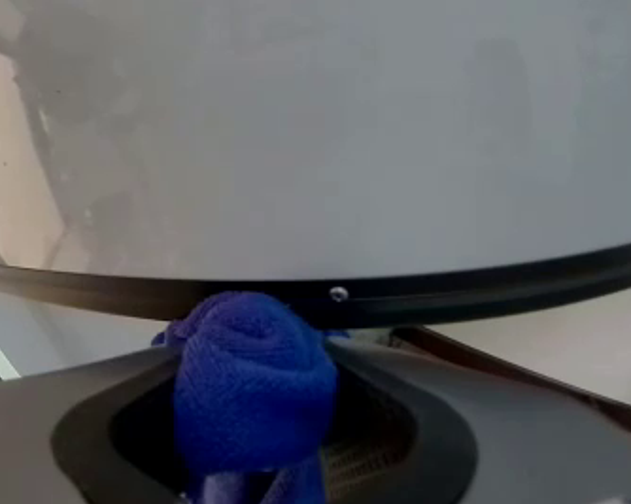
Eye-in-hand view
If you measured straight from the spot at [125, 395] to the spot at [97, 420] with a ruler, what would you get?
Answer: approx. 11 mm
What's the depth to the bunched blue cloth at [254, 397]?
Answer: approx. 74 mm
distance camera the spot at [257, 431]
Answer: approx. 75 mm
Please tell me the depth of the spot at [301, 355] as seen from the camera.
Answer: approx. 86 mm
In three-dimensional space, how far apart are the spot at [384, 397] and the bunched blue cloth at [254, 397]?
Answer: approx. 34 mm
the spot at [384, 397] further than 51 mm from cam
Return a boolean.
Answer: true
